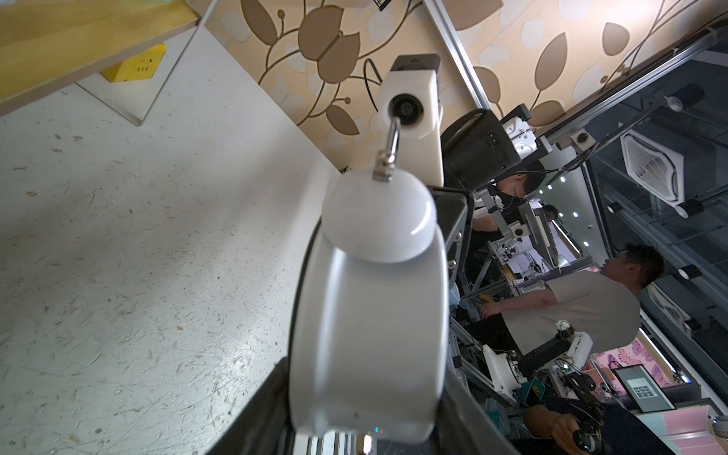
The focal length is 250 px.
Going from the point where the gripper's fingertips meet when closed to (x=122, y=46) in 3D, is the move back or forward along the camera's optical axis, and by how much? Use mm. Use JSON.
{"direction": "forward", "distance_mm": 75}

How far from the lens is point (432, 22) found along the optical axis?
58.7cm

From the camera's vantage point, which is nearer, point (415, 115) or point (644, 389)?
point (415, 115)

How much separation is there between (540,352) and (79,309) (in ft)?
3.564

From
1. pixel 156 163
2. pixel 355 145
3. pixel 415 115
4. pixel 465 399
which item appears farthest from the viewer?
pixel 355 145

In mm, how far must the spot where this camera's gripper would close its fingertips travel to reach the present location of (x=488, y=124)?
217

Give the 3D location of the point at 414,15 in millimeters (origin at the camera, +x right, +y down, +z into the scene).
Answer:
(119, -456, 583)

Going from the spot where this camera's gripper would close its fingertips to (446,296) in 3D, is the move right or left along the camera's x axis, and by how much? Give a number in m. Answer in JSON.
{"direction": "right", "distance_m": 0.025}

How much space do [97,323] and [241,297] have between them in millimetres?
133

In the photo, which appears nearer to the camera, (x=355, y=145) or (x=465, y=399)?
(x=465, y=399)

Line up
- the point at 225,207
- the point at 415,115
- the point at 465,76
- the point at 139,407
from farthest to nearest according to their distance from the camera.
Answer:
the point at 465,76 → the point at 225,207 → the point at 139,407 → the point at 415,115

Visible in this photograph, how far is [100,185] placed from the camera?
0.264 metres

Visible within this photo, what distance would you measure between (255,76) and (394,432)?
795 mm

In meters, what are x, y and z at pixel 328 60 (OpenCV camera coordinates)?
(-0.086, -0.398, 0.646)

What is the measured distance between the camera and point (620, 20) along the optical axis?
0.572m

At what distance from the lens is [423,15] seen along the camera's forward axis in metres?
0.582

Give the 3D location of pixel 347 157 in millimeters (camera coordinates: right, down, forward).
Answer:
(-49, -207, 807)

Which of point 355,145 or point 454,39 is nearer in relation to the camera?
point 454,39

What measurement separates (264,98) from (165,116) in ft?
0.922

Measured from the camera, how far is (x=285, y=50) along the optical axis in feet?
2.089

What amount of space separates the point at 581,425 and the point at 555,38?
960 mm

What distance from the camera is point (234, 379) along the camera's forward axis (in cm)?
28.0

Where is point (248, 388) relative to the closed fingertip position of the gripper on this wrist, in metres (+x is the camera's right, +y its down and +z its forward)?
(-0.130, 0.120, 0.191)

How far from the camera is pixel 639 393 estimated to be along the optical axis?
2.063 meters

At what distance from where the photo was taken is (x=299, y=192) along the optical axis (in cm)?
53.8

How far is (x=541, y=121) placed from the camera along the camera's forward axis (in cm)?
71.3

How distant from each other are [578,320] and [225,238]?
66.08 inches
